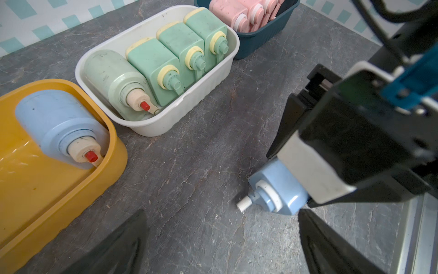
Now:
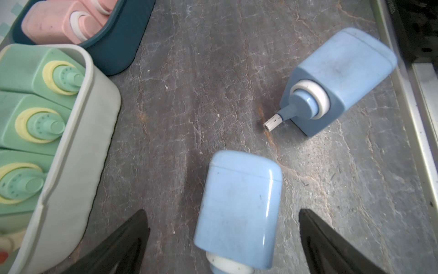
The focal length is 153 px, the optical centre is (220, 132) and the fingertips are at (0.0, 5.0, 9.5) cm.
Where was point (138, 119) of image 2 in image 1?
[230, 93]
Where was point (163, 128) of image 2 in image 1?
[242, 110]
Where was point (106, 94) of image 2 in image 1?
[227, 68]
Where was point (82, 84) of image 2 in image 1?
[227, 56]
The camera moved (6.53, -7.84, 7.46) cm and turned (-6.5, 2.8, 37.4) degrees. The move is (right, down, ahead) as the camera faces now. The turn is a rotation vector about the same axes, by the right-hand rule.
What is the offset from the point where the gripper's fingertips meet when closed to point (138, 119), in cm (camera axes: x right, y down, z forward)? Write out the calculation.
Same point in image 1: (230, 93)
Lens distortion: small
Corrected for the turn = (230, 93) rotated by (6.5, -2.8, -37.4) degrees = (191, 79)
Parallax in x = 191 - 138 = 53 px
Pixels from centre = 191 - 220 = -29 px
Depth = (focal length * move right - pixels from centre * move ahead) / parallax = (153 * 6.53 - (-29) * 7.46) / 53 = (999.09 - (-216.34)) / 53 = 1215.43 / 53 = 22.9 cm
Right of the camera = (x - centre x) * depth / focal length = (138 - 220) * 22.9 / 153 = -12.3 cm
Down from the camera = (y - centre y) * depth / focal length = (119 - 132) * 22.9 / 153 = -1.9 cm
From the fingertips = (right, down, depth) - fingertips = (-12.3, -1.9, 22.9) - (0.0, 5.0, 9.5) = (-12.3, -6.9, 13.4) cm
Would closing now pinch that exact spot? no
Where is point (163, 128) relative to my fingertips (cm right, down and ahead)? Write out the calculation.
Same point in image 1: (242, 110)
Lens distortion: small
Corrected for the turn = (242, 110) rotated by (6.5, -2.8, -37.4) degrees = (212, 86)
Parallax in x = 212 - 163 = 49 px
Pixels from centre = 212 - 220 = -8 px
Depth = (focal length * move right - pixels from centre * move ahead) / parallax = (153 * 6.53 - (-8) * 7.46) / 49 = (999.09 - (-59.68)) / 49 = 1058.77 / 49 = 21.6 cm
Right of the camera = (x - centre x) * depth / focal length = (163 - 220) * 21.6 / 153 = -8.0 cm
Down from the camera = (y - centre y) * depth / focal length = (128 - 132) * 21.6 / 153 = -0.6 cm
From the fingertips = (right, down, depth) - fingertips = (-8.0, -0.6, 21.6) - (0.0, 5.0, 9.5) = (-8.0, -5.6, 12.1) cm
Would closing now pinch that exact spot? no
